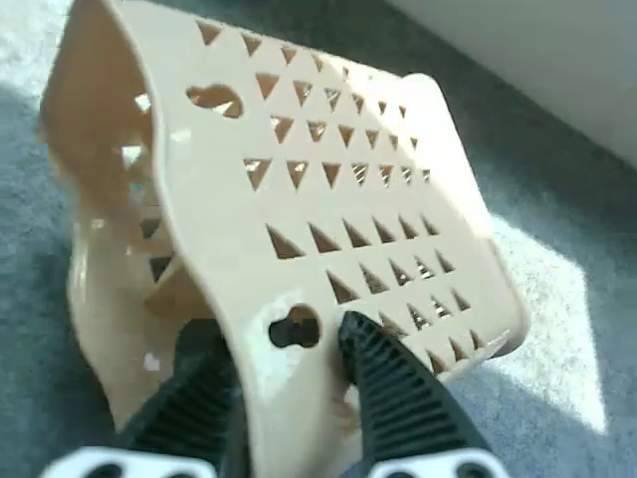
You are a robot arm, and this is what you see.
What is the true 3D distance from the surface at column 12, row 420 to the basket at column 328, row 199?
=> about 15.1 cm
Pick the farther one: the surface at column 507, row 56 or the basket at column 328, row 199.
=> the surface at column 507, row 56
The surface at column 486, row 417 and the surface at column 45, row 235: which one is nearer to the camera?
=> the surface at column 45, row 235
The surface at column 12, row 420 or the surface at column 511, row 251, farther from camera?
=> the surface at column 511, row 251
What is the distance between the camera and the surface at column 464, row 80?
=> about 36.3 cm
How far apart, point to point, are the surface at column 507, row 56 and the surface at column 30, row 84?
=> about 33.3 cm
